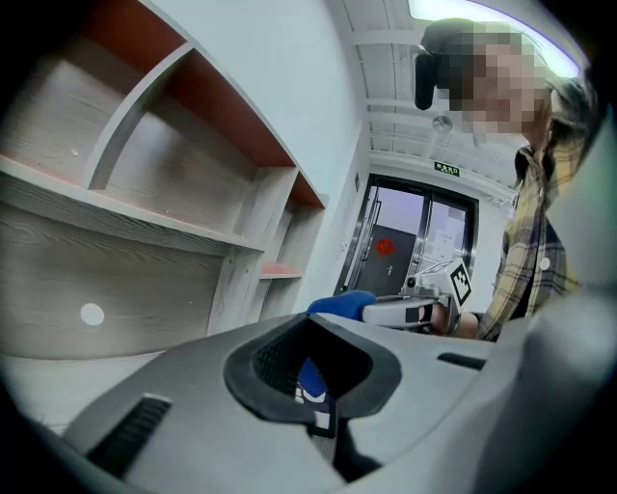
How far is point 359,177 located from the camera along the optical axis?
5.449 ft

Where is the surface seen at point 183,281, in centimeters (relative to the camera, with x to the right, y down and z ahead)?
(-28.8, 8.0, 27.4)

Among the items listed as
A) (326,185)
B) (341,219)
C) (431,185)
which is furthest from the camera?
(431,185)

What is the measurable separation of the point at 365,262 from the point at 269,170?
233.7cm

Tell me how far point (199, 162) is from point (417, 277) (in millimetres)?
478

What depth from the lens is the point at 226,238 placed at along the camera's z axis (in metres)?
0.219

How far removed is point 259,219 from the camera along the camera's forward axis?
335 millimetres

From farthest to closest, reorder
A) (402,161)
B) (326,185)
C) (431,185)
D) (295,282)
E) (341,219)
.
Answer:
(431,185) → (402,161) → (341,219) → (326,185) → (295,282)

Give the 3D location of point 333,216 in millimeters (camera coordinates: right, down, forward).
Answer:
(189, -224, 1049)

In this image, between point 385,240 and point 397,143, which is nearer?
point 397,143

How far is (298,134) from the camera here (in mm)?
481

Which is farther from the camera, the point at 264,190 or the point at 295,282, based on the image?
the point at 295,282

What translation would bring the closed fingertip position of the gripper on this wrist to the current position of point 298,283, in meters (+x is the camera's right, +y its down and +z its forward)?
(-0.042, 0.085, 0.433)

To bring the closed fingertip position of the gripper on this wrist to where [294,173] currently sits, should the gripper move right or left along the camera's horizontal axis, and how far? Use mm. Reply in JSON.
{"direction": "left", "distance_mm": 39}

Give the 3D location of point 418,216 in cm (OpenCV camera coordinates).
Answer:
(183.3, -49.9, 202.6)

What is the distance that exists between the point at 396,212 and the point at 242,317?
2.622m

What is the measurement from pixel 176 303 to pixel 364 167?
2288 mm

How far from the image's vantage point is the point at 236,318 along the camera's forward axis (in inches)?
12.37

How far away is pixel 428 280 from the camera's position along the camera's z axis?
0.196 meters

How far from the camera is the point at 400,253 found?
2.135 m

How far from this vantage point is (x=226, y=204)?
330 millimetres

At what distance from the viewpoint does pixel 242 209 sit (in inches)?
14.47

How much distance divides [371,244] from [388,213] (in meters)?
0.602

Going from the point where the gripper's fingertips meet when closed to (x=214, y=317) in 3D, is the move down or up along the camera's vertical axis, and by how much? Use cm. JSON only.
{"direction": "down", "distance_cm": 14.7}

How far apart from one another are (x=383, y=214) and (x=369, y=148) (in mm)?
1093

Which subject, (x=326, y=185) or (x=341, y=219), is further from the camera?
(x=341, y=219)

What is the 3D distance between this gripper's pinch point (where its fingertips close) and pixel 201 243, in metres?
0.307
